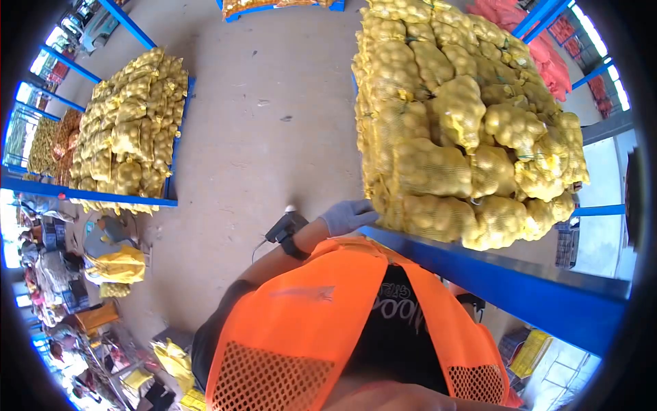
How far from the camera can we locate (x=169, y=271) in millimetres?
1425

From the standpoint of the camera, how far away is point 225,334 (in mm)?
175

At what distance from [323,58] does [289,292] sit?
1.755m

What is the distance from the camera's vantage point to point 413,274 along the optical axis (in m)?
0.265

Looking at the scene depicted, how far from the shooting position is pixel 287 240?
1.397 ft

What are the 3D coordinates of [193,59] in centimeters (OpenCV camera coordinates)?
(-138.9, -150.5, 158.3)

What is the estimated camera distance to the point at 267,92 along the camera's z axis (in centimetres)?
146.2

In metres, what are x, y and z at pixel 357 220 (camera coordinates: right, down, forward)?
(0.073, 0.045, 0.425)

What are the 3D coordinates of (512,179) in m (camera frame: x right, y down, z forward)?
(0.765, -0.076, 0.578)

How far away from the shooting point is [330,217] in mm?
430

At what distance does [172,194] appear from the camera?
143.2 cm

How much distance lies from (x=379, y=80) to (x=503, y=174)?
62.2cm

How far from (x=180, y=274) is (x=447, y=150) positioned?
1.995 meters

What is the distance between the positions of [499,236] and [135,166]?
194.3cm

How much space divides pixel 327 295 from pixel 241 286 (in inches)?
8.98

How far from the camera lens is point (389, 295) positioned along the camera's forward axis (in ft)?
0.788

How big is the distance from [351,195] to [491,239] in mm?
1024

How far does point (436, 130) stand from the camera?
0.717 m
